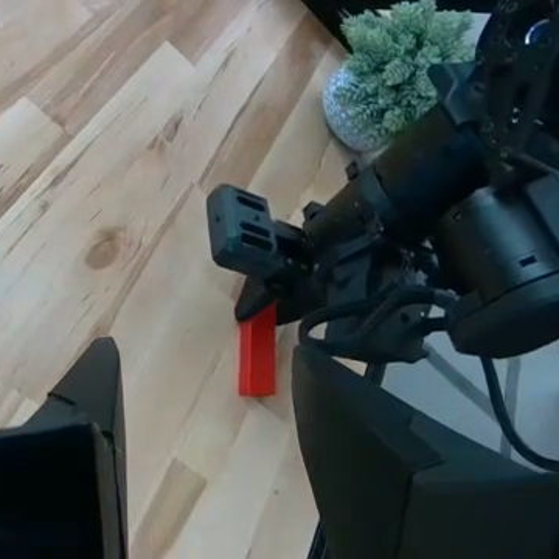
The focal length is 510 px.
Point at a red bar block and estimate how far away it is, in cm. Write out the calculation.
Position in the image: (258, 340)
Edge pixels: (256, 315), (256, 396)
Apparent span = 396 - 315 = 81 px
Physical span ≈ 5.9 cm
Distance = focal length * physical span / apparent span = 510 * 5.9 / 81 = 37.1 cm
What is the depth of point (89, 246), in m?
0.341
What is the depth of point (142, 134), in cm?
39.0
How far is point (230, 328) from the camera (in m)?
0.383
